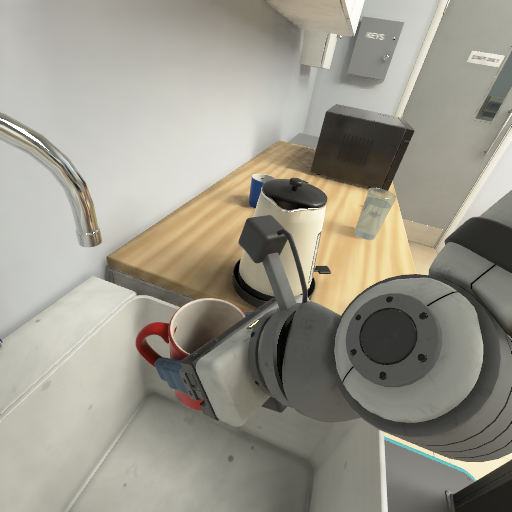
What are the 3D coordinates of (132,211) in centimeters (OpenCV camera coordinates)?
(-28.8, -10.4, 65.5)

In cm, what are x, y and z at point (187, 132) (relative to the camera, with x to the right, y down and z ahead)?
(-18.9, -34.1, 77.4)

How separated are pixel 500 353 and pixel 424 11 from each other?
9.364ft

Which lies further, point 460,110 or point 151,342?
point 460,110

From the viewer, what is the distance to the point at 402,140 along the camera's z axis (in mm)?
1128

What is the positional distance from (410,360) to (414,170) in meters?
2.91

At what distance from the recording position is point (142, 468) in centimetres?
58.4

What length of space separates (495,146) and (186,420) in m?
2.94

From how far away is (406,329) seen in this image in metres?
0.11

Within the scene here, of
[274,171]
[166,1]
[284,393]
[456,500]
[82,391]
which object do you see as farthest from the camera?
[274,171]

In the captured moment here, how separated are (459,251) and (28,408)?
1.729 ft

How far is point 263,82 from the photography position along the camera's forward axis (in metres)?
1.23

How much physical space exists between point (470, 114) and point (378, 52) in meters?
0.88

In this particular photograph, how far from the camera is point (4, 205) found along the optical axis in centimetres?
39.1

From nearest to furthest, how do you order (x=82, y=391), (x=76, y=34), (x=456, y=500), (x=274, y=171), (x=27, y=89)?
(x=27, y=89)
(x=76, y=34)
(x=82, y=391)
(x=456, y=500)
(x=274, y=171)

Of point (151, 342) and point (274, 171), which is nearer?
point (151, 342)

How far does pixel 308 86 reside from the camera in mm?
2230

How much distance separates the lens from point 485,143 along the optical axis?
2.28 meters

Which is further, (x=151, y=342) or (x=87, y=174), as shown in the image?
(x=151, y=342)

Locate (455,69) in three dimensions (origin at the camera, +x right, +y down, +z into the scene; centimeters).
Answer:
(150.7, -140.8, 211.6)

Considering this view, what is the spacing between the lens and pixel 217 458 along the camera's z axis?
61.9 cm

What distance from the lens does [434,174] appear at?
2505mm

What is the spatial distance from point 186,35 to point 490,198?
2865mm
